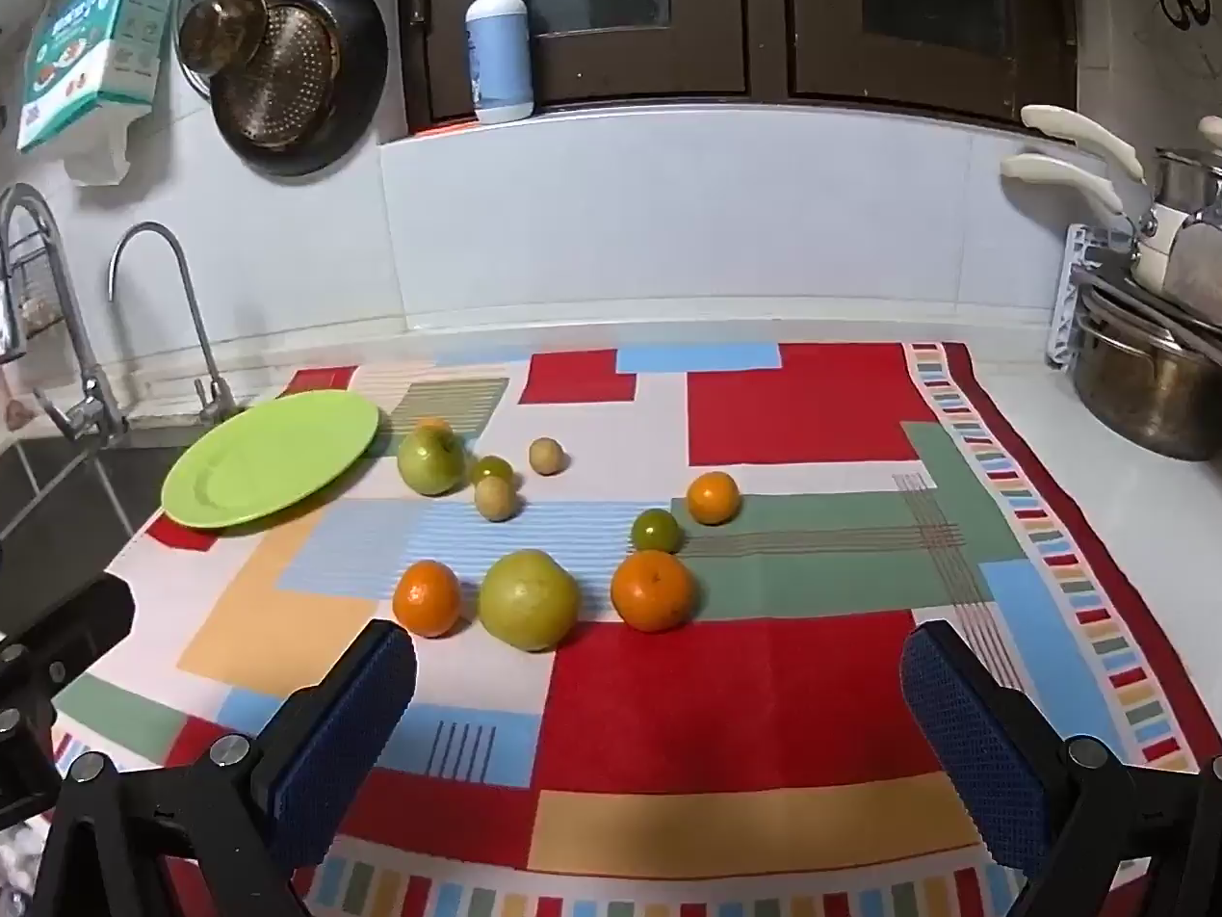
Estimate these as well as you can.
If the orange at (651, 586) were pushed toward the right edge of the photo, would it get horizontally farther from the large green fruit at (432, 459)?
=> yes
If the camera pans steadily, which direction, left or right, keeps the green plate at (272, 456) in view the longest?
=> left
